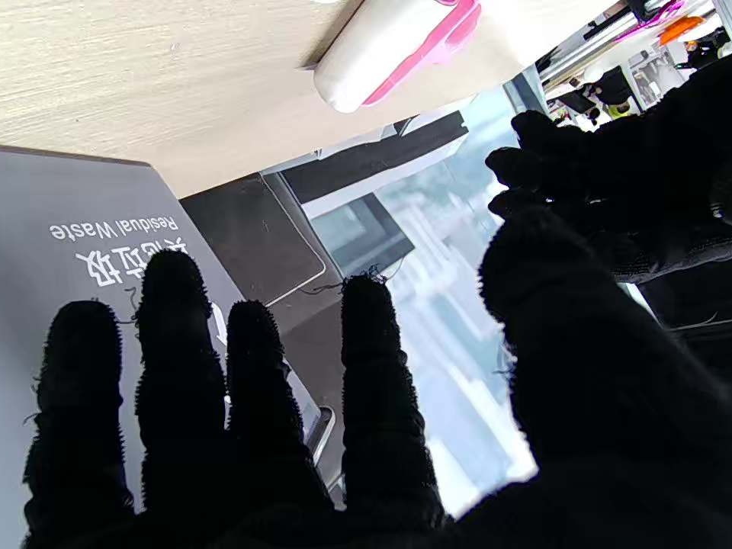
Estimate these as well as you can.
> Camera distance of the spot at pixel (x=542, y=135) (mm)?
247 mm
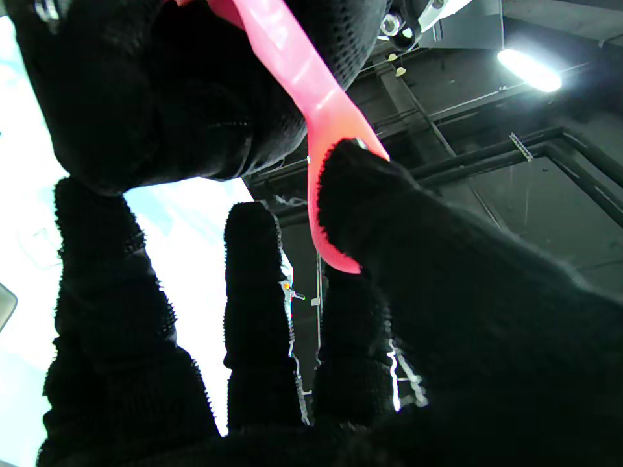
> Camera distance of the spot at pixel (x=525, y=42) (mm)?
3933 mm
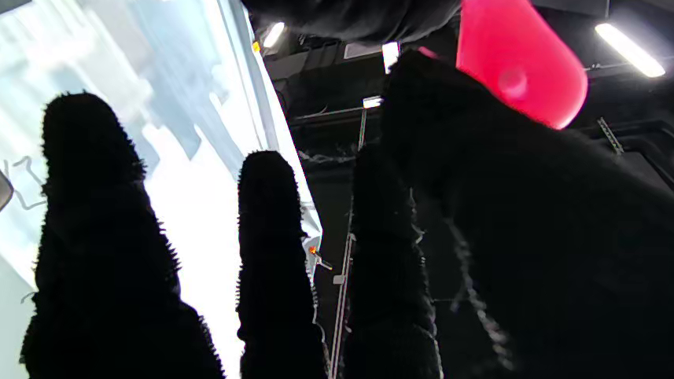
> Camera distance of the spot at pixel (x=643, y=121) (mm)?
3600 mm
